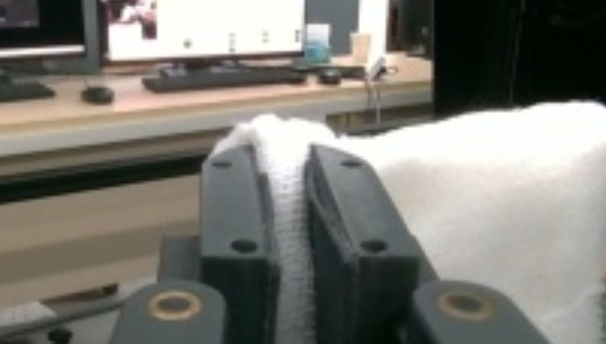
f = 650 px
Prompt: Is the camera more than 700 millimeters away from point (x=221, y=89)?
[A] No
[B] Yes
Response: B

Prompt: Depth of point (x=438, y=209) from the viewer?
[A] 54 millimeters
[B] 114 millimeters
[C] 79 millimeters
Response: B

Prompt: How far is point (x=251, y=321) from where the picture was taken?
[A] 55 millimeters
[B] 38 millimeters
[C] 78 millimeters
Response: C

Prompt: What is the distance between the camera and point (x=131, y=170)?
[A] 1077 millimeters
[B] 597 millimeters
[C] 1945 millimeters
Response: A

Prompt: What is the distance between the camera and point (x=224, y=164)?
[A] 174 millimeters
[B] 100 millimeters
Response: B

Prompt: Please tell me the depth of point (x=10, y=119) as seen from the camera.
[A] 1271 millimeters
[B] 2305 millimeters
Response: A

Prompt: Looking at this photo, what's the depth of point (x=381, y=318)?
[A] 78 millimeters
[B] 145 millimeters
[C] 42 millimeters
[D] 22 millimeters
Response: A

